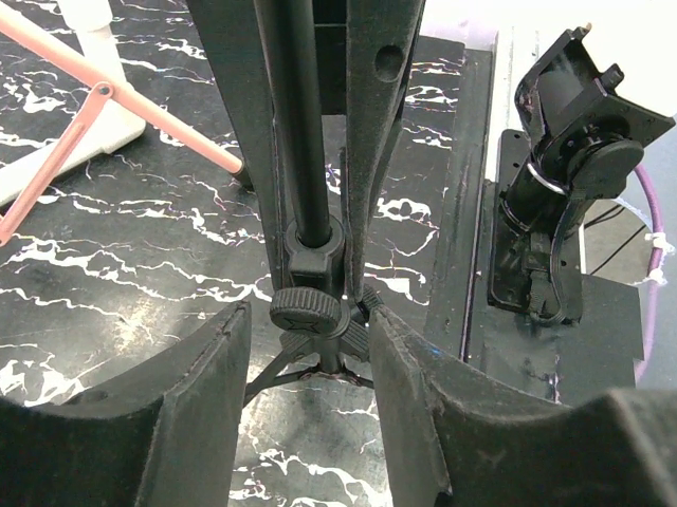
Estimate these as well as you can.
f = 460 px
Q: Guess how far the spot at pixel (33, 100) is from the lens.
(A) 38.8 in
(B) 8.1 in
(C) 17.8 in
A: C
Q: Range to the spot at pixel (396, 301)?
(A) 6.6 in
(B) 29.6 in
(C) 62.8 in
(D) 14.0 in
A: D
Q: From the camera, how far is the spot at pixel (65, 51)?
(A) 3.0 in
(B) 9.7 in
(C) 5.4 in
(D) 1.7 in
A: B
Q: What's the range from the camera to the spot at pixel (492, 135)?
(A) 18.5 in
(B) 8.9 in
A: A
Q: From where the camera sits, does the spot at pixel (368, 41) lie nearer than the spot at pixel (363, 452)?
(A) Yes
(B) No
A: A
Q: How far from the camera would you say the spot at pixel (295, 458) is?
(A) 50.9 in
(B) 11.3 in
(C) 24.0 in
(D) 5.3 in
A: B
